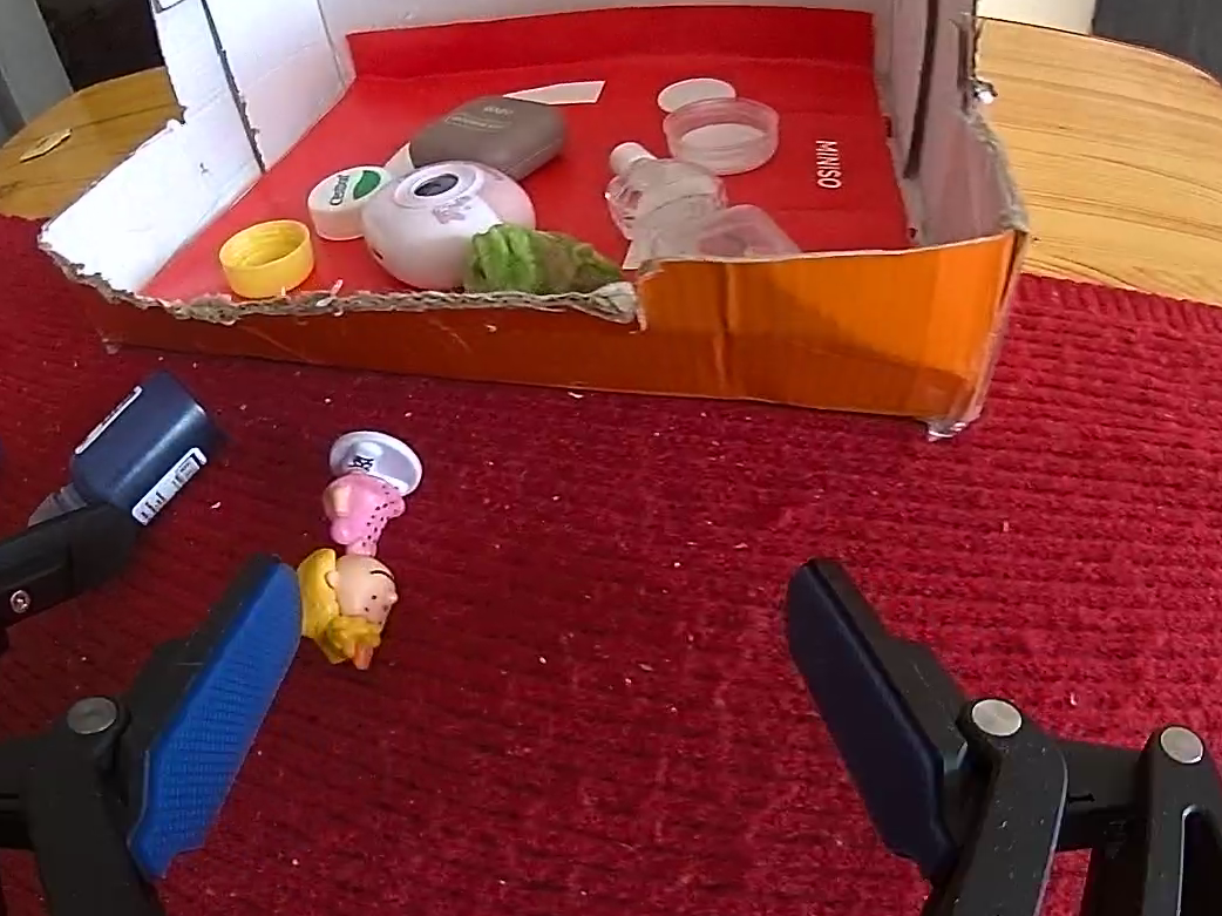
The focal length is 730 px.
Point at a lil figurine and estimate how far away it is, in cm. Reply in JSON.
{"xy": [378, 468], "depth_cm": 15.5}
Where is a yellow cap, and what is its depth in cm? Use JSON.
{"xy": [266, 257], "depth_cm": 22.9}
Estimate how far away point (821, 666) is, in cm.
9.1
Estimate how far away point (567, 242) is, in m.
0.176
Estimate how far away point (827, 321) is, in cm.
12.5
